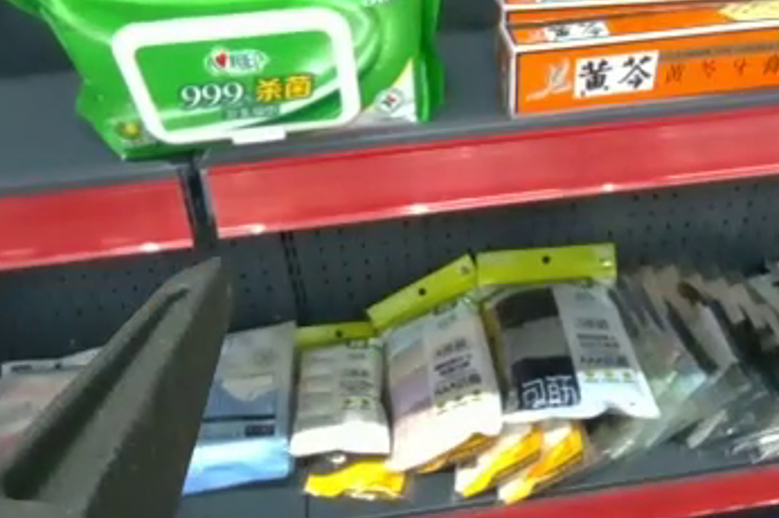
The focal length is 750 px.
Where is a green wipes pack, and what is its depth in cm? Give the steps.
Pixel: (253, 37)
Edges: (71, 58), (437, 9)
Apparent size = √((437 - 71)² + (58 - 9)²) = 369 px
Physical size ≈ 18.7 cm
Depth = focal length · physical size / apparent size = 750 · 18.7 / 369 = 38.0 cm
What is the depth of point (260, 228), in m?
0.427
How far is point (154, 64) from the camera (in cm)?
36.9
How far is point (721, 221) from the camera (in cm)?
87.7
